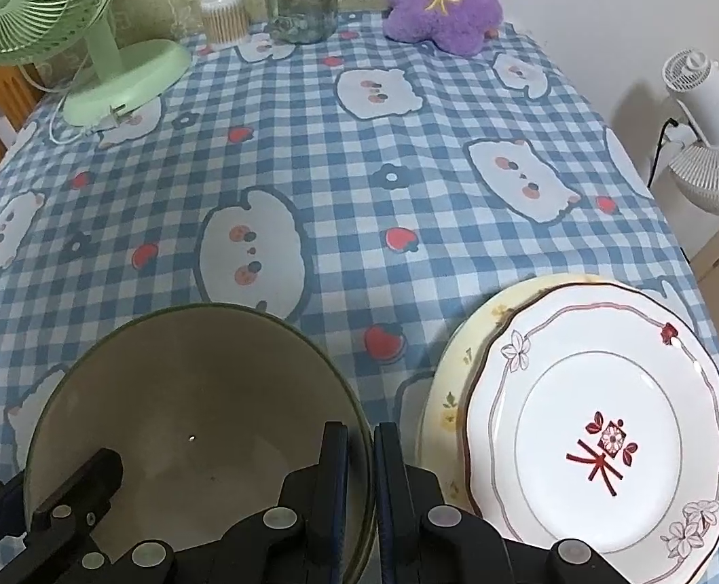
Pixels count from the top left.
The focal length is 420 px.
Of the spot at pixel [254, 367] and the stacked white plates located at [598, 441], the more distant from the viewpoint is the stacked white plates located at [598, 441].
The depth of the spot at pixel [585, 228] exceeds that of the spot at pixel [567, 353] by 9cm.
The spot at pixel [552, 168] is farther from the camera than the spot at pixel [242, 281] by 7cm.
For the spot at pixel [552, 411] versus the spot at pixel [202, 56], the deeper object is the spot at pixel [202, 56].
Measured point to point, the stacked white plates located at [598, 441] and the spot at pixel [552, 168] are 24cm apart.
